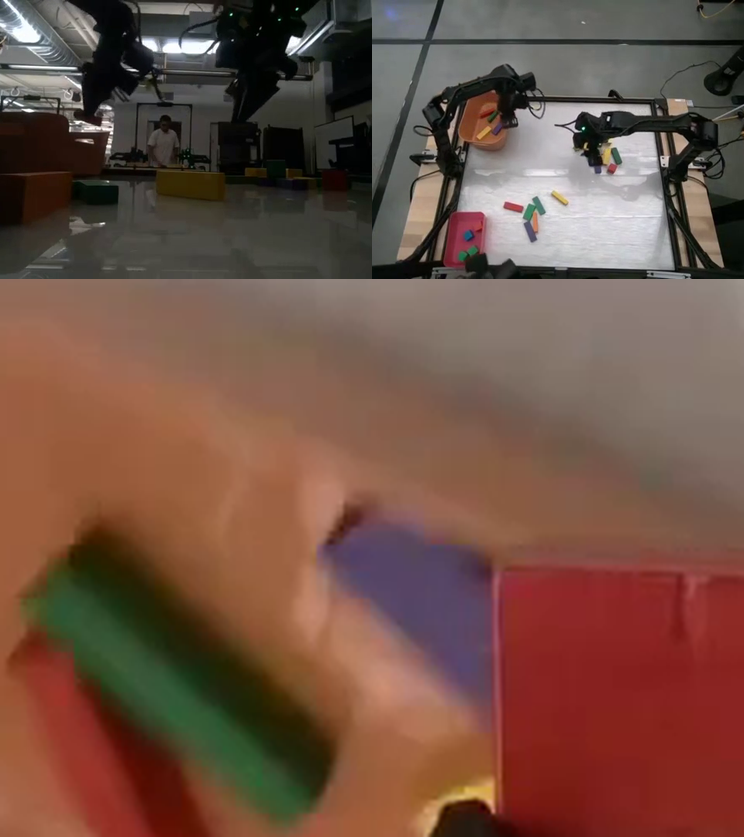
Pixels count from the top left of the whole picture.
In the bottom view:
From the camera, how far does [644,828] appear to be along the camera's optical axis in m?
0.092

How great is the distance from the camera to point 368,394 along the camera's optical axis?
0.699ft

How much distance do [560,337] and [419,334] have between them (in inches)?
1.08

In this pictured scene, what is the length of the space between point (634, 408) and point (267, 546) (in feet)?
0.274

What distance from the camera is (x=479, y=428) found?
0.221 metres

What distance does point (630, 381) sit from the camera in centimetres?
21.4

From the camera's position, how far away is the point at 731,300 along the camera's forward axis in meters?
0.203

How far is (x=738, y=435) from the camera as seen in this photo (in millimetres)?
214

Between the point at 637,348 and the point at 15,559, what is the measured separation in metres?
0.143

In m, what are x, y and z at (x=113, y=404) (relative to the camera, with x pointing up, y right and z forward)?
(0.030, -0.051, 0.235)

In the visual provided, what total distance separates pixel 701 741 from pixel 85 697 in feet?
0.597

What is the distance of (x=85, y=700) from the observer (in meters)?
0.247

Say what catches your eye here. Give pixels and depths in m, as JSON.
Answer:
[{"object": "red block", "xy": [664, 764], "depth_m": 0.090}]

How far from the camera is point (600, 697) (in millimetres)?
91

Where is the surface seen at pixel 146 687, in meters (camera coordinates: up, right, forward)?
(-0.028, -0.047, 0.242)
